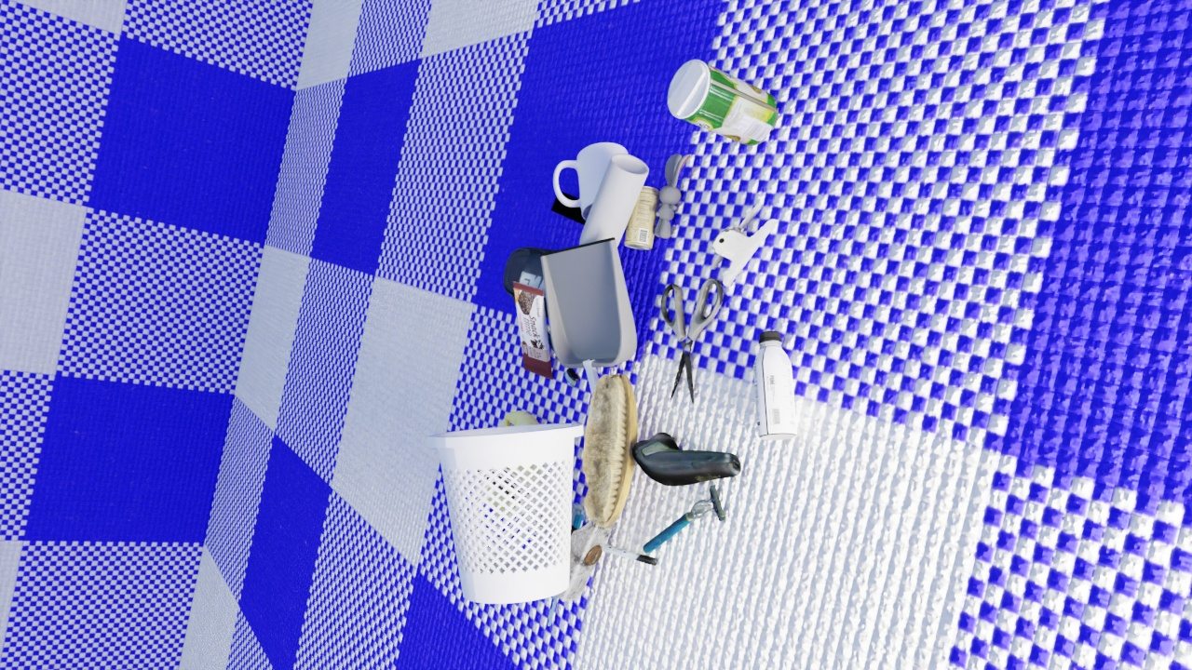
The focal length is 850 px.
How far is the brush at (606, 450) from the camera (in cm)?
106.9
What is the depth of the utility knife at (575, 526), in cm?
119.6
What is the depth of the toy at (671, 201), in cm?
111.8
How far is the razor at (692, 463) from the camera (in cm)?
101.0
